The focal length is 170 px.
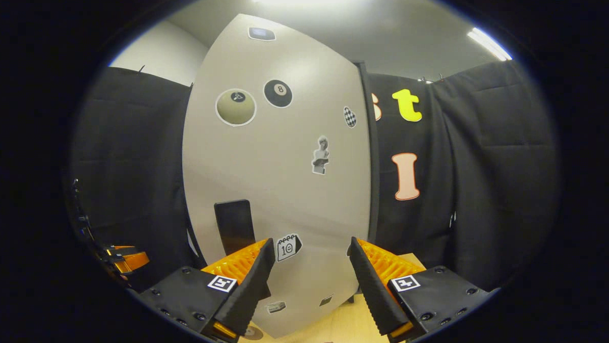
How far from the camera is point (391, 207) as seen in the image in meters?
0.842

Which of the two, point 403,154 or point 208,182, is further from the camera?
point 403,154

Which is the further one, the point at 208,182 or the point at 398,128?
the point at 398,128

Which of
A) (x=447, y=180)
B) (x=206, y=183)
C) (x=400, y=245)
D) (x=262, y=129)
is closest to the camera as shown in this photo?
(x=206, y=183)

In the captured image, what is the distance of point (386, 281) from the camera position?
2.59 inches

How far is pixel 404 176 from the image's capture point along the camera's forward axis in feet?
2.751

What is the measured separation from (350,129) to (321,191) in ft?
0.509

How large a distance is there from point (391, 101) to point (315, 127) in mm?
951

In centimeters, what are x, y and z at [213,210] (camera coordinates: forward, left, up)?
(13.4, 8.7, -4.2)

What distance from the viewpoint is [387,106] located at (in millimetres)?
868

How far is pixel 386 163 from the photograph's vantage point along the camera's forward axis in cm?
85.3

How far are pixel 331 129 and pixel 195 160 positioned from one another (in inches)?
8.21

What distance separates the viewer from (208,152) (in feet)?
0.430

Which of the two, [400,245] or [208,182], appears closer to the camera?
[208,182]

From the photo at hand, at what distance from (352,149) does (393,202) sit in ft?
2.397

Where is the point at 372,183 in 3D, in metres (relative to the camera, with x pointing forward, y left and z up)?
(0.366, -0.164, -0.033)

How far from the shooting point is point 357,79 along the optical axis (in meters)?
0.341

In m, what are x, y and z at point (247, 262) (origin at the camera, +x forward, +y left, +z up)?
(0.098, 0.043, -0.075)

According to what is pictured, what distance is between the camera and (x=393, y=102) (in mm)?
863

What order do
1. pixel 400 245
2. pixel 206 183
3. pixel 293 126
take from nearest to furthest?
pixel 206 183
pixel 293 126
pixel 400 245

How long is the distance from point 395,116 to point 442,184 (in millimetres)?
567

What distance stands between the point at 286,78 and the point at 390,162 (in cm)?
84.7
